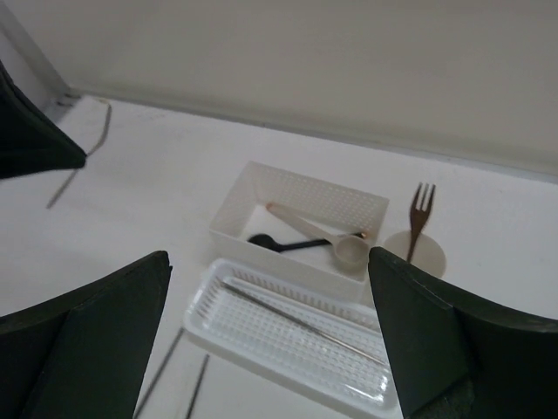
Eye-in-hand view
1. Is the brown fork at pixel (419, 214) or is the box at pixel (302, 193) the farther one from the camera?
The box.
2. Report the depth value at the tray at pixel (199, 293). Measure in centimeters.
44.4cm.
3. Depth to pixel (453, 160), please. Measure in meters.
0.574m.
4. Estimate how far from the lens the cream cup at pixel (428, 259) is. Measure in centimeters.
41.2cm.
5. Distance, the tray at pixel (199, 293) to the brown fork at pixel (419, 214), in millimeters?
289mm.
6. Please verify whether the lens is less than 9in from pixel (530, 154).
Nope.
